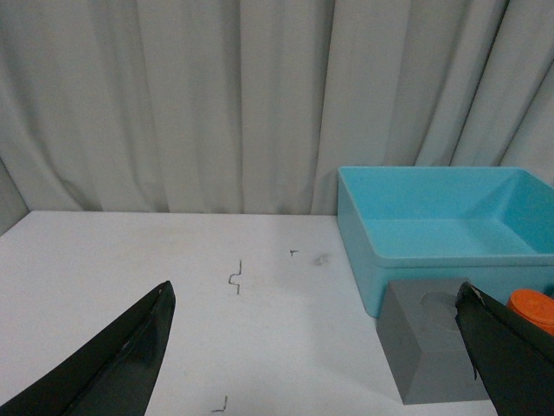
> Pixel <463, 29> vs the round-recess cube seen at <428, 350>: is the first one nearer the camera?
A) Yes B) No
B) No
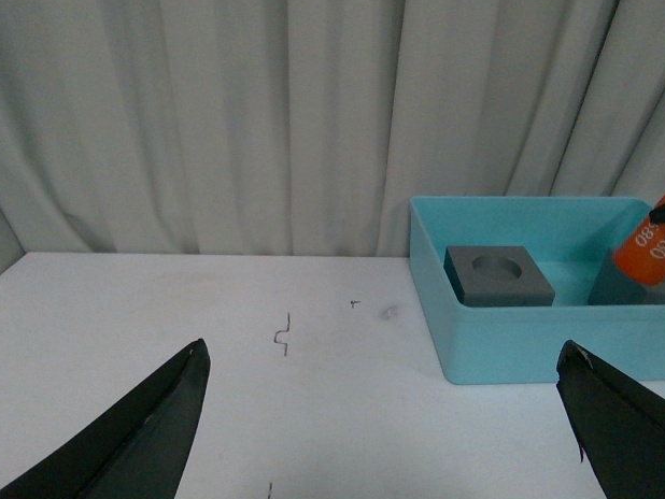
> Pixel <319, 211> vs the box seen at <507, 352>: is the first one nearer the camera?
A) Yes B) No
B) No
